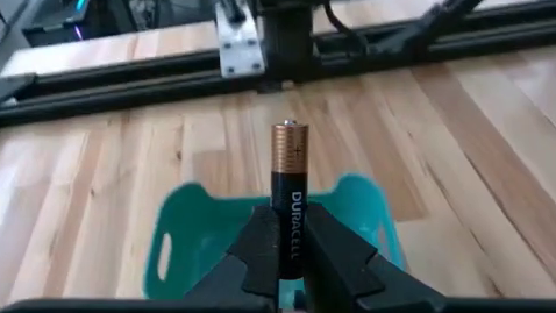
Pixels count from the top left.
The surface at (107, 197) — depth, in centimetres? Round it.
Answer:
35cm or so.
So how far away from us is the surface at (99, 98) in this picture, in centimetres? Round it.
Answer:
That's 43cm.
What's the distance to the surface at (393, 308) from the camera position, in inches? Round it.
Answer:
Roughly 2in.
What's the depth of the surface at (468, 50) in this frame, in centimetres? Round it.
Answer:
Around 45cm.
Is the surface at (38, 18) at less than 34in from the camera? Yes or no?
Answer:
no
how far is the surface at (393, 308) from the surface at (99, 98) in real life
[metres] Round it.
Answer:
About 0.45m.
